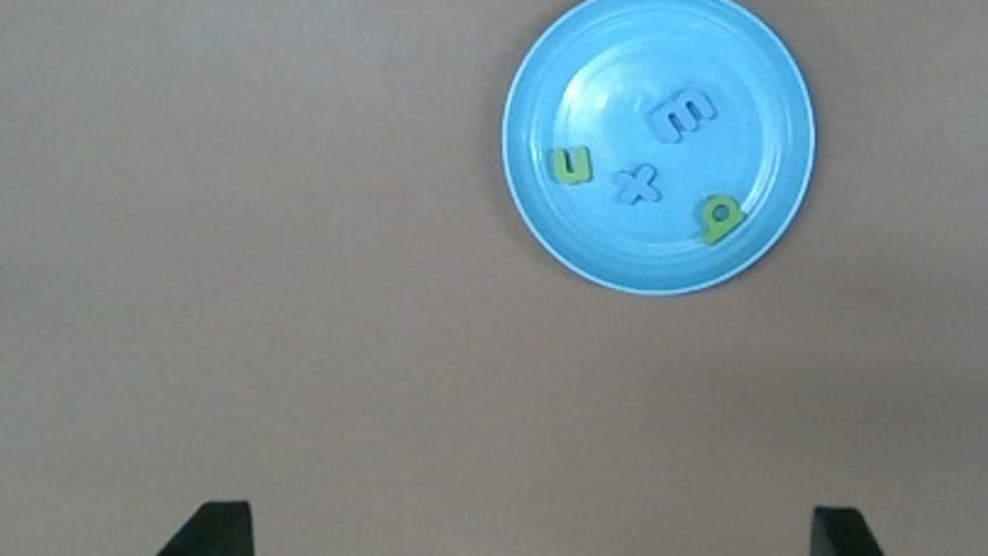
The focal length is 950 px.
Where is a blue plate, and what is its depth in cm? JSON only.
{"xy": [657, 125], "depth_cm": 62.2}
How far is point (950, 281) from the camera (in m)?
0.631
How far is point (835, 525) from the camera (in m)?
0.146
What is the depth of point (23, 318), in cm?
65.7
